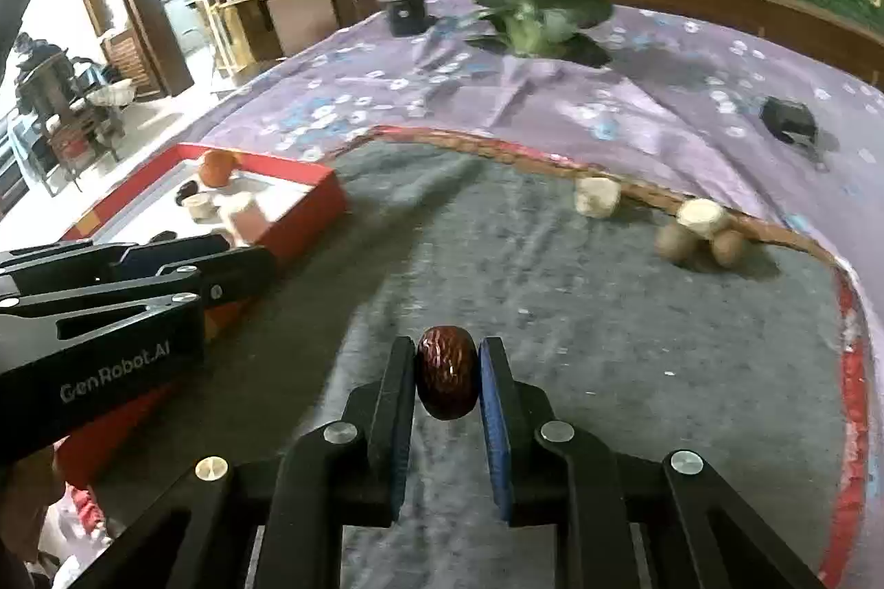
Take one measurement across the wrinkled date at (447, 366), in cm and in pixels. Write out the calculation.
Physical size ≈ 2.6 cm
Edge pixels: (447, 325), (447, 420)
Apparent size = 420 − 325 = 95 px
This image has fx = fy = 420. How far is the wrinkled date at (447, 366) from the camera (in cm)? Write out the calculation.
Distance = focal length × physical size / apparent size = 420 × 2.6 / 95 = 11.5 cm
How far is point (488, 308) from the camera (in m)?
0.213
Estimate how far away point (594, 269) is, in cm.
21.8
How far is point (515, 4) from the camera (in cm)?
39.4
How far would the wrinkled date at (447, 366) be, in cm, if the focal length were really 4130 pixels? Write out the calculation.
Distance = focal length × physical size / apparent size = 4130 × 2.6 / 95 = 113.0 cm
